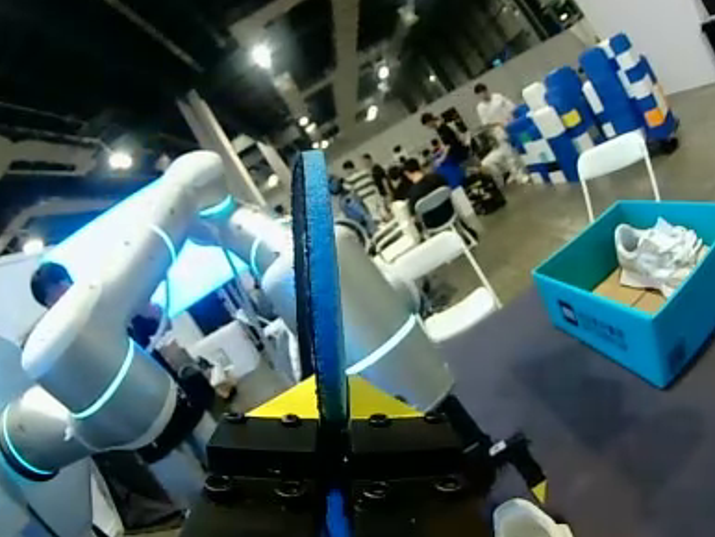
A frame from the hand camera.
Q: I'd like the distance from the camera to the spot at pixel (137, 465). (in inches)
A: 86.1 inches.
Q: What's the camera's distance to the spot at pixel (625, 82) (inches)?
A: 106.8 inches.
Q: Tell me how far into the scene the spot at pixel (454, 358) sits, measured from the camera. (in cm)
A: 94.2 centimeters.
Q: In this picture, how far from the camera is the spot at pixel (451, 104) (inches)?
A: 237.8 inches.
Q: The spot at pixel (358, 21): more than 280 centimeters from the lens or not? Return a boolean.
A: True
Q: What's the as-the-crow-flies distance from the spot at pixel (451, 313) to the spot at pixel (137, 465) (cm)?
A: 233.9 centimeters.
